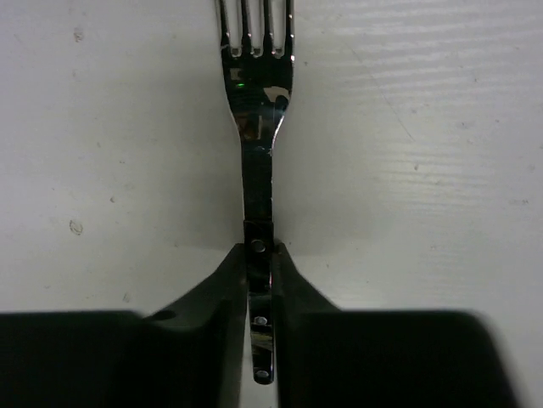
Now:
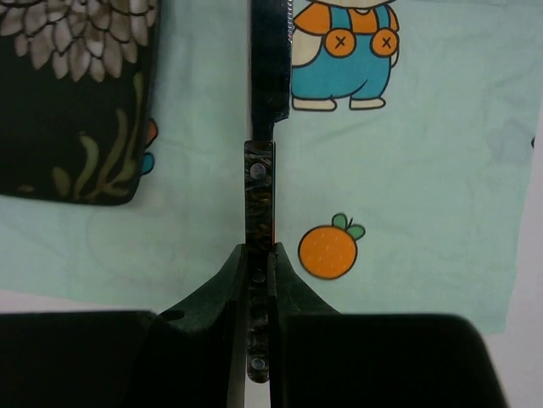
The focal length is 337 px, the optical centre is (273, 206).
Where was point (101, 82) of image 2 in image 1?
out of view
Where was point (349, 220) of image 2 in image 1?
out of view
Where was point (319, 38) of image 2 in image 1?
out of view
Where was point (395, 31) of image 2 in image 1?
out of view
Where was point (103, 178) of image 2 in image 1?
out of view
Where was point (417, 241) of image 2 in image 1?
out of view
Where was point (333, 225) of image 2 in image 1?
out of view
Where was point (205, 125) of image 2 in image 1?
out of view
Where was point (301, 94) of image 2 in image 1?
out of view
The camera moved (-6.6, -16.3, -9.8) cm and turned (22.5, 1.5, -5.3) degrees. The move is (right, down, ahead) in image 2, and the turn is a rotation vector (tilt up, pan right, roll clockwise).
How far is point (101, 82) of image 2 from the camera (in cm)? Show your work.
Same point in image 1: out of view, so can't triangulate
Estimated depth ≈ 18.8 cm
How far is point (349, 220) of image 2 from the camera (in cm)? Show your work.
Same point in image 1: out of view, so can't triangulate
Estimated depth ≈ 20.0 cm
